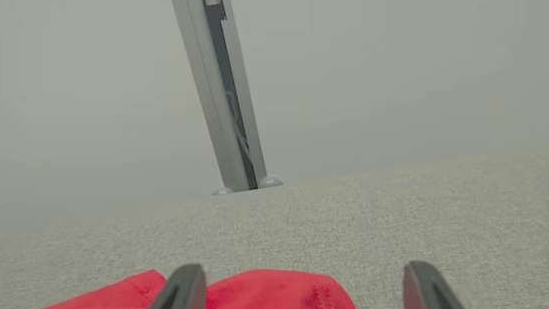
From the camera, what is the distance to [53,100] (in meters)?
0.701

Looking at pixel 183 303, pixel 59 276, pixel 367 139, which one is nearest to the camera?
pixel 183 303

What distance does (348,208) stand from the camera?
364 millimetres

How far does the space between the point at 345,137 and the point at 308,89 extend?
0.088m

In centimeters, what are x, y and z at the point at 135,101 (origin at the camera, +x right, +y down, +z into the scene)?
(-19.0, -7.0, 70.0)

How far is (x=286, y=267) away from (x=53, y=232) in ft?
0.764

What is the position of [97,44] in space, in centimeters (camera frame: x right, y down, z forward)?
(-22.7, -13.8, 67.3)

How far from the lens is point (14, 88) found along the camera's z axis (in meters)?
0.695

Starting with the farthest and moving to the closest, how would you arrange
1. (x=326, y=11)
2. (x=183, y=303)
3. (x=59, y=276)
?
1. (x=326, y=11)
2. (x=59, y=276)
3. (x=183, y=303)

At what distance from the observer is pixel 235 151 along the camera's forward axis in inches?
28.93

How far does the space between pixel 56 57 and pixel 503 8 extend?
578mm

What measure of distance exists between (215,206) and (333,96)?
1.120 ft

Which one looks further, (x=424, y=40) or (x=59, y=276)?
(x=424, y=40)

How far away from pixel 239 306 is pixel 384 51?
1.747ft

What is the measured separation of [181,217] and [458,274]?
0.226 meters

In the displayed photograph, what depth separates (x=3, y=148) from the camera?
0.728 metres

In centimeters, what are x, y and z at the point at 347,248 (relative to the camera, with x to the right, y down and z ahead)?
(4.6, 6.0, 30.7)

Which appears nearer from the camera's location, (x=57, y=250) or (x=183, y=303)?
(x=183, y=303)

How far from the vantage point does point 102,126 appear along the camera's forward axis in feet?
2.342

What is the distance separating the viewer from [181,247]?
0.345 meters

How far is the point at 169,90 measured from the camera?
2.274 ft

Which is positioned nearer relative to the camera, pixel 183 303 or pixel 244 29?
pixel 183 303

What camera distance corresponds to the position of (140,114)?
706mm
